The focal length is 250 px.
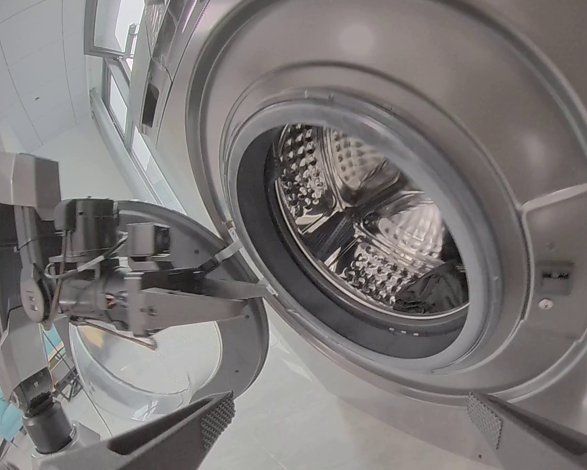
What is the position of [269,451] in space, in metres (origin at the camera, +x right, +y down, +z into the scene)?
(-0.089, 0.558, 0.521)

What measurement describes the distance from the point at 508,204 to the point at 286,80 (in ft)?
0.520

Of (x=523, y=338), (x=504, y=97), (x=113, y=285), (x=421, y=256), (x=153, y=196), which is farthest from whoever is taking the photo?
(x=153, y=196)

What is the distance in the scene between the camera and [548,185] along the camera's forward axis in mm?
78

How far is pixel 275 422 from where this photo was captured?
603 millimetres

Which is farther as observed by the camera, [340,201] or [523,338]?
[340,201]

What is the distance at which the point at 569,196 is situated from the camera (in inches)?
2.76

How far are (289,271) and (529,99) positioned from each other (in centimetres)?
35.0

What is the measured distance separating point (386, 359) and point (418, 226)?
0.297 meters

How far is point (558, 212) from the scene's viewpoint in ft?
0.254

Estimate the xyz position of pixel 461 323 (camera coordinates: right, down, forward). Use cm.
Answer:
(17.8, 9.4, 22.0)

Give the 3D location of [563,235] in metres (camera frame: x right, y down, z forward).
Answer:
(0.129, -0.005, 0.078)

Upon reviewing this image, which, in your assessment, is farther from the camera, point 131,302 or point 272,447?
point 272,447

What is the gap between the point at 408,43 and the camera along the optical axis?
0.313 feet

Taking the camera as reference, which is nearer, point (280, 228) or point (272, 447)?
point (280, 228)

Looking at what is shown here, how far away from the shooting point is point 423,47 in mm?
91

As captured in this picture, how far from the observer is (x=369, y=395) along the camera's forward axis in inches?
15.20

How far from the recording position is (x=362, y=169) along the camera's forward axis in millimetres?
511

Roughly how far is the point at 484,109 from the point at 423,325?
27.4cm

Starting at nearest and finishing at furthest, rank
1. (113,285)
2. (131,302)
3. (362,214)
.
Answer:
(131,302), (113,285), (362,214)

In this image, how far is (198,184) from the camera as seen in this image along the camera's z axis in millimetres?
358

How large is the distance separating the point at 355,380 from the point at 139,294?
14.48 inches

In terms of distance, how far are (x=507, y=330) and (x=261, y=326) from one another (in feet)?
1.189
